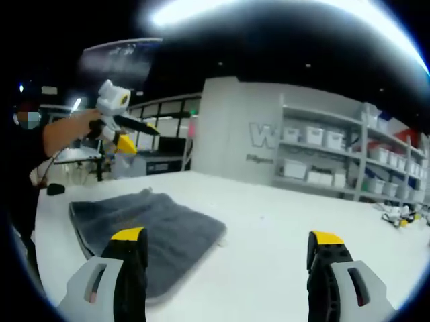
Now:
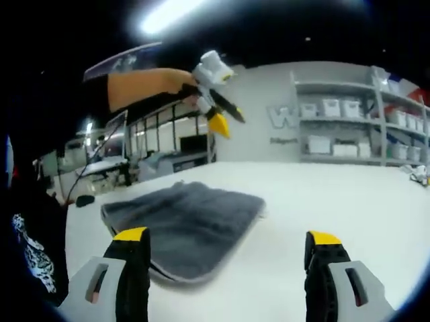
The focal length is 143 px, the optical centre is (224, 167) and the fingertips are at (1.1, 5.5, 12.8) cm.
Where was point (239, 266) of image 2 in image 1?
[190, 293]
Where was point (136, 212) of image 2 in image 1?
[101, 217]
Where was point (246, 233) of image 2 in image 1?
[202, 260]
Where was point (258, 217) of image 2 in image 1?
[216, 245]
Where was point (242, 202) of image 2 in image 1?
[202, 226]
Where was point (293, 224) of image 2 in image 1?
[252, 254]
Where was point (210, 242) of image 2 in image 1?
[166, 264]
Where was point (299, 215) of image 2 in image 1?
[259, 245]
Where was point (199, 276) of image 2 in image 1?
[152, 296]
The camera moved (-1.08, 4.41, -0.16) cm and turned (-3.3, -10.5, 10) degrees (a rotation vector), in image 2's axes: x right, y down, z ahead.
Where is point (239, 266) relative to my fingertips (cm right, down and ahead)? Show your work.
In image 1: (190, 293)
Lens distortion: too large to triangulate
Estimated depth ≈ 15.9 cm
Right of the camera ≈ 2.0 cm
Down from the camera ≈ 13.5 cm
From the fingertips = (right, down, depth) − fingertips = (2.0, 13.5, 15.9) − (1.1, 5.5, 12.8) = (0.9, 8.0, 3.1) cm
Would the fingertips close on that exact spot? no
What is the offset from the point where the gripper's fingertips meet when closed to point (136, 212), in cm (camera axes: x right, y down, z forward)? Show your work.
In image 1: (101, 217)
Lens distortion: too large to triangulate
Estimated depth ≈ 27.6 cm
Right of the camera ≈ -20.6 cm
Down from the camera ≈ 10.4 cm
From the fingertips = (right, down, depth) − fingertips = (-20.6, 10.4, 27.6) − (1.1, 5.5, 12.8) = (-21.7, 4.9, 14.8) cm
Would the fingertips close on that exact spot? no
